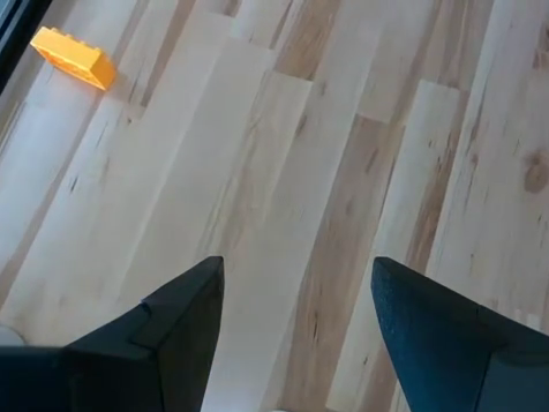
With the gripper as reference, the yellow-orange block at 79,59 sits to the left.
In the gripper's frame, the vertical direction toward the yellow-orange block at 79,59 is up.
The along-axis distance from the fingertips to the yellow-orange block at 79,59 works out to 0.24 m.
